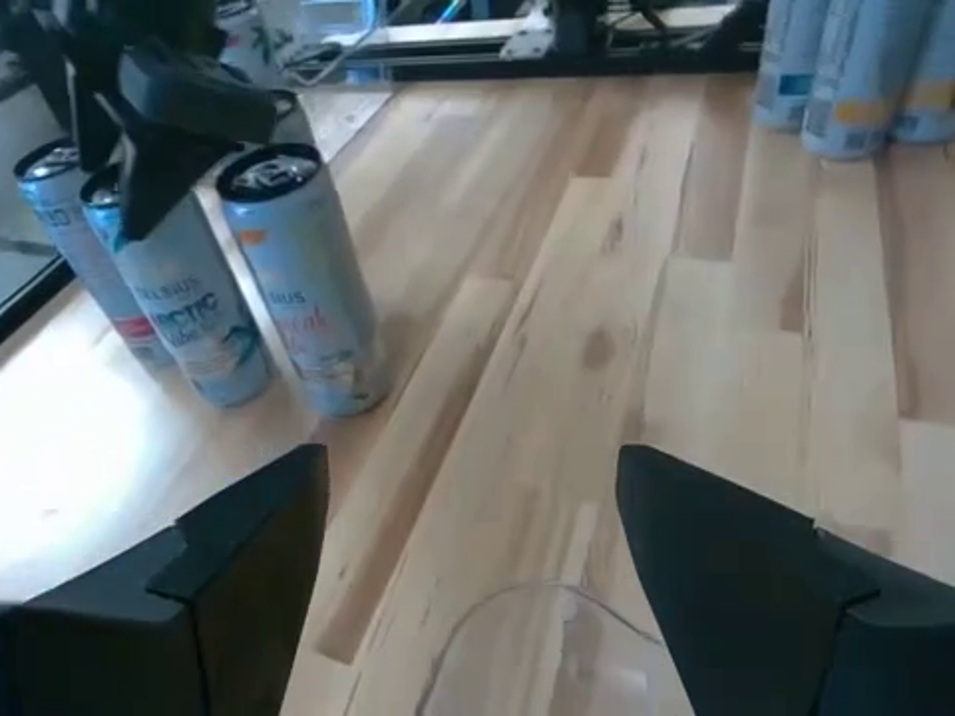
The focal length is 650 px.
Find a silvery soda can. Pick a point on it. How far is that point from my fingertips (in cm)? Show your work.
Where the fingertips would meet: at (484, 476), depth ≈ 11.0 cm
Silvery soda can: at (281, 199), depth ≈ 30.3 cm
Ahead = object depth − fingertip depth = 30.3 − 11.0 = 19.3 cm
Right of the fingertips ≈ -7.7 cm
Down from the fingertips ≈ -9.6 cm
Straight-line distance = √(ahead² + right² + down²) = √(19.3² + (-7.7)² + (-9.6)²) = 22.9 cm
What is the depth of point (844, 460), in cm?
31.7
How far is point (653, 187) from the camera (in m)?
0.516
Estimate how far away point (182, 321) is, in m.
0.380
